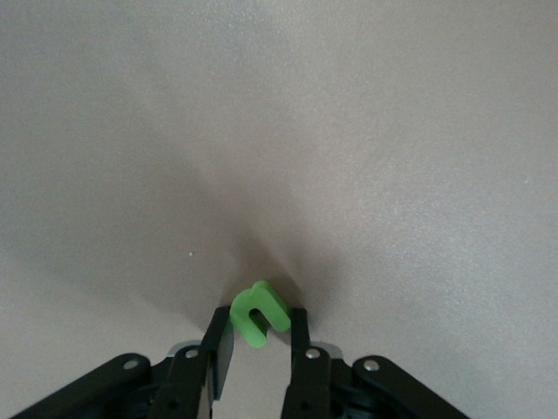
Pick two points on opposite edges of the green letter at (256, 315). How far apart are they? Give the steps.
Real size ≈ 2.3 cm
Edges: (237, 329), (282, 299)
Size in the image = √((282 − 237)² + (329 − 299)²) = 54 px
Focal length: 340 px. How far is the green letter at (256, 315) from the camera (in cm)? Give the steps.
Depth = focal length × real size ÷ size in the image = 340 × 2.3 ÷ 54 = 14.5 cm
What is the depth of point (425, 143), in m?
0.136
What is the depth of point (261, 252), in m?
0.148
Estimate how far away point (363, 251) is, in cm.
14.7
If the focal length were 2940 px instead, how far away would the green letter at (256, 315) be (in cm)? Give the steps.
Depth = focal length × real size ÷ size in the image = 2940 × 2.3 ÷ 54 = 125.2 cm
